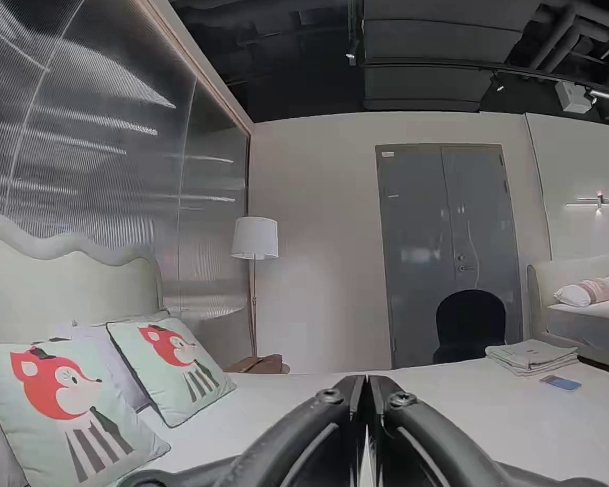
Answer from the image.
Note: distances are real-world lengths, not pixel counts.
point <345, 318> distance from point <206, 193>: 169 centimeters
point <375, 317> distance from point <289, 245>: 112 centimeters
point <353, 131> distance from point <359, 148>: 22 centimeters
point <289, 245> distance from lens: 301 centimeters
point <375, 317> vs point <206, 193> closest: point <206, 193>
depth at point <353, 131>: 305 centimeters
point <359, 148> range from camera: 301 centimeters
point <345, 318> distance from lens: 280 centimeters
